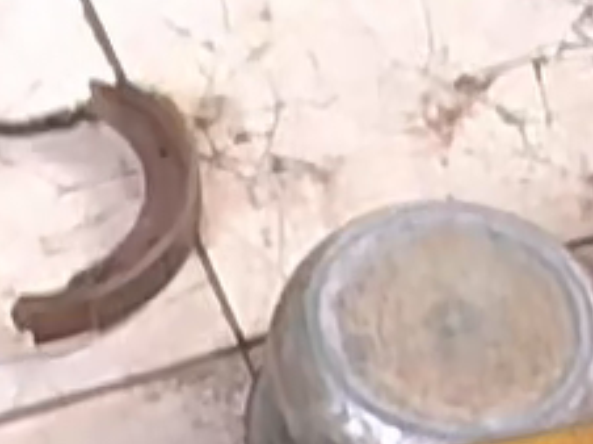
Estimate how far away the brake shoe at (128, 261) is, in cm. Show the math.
Edge pixels: (135, 84), (41, 345)
Actual size parallel to the image plane ≈ 19.1 cm
Size in pixels = sqrt((135 - 41)^2 + (345 - 84)^2) = 277 px
Focal length ≈ 1510 px
Depth = focal length * actual size / size in pixels = 1510 * 19.1 / 277 = 104.1 cm
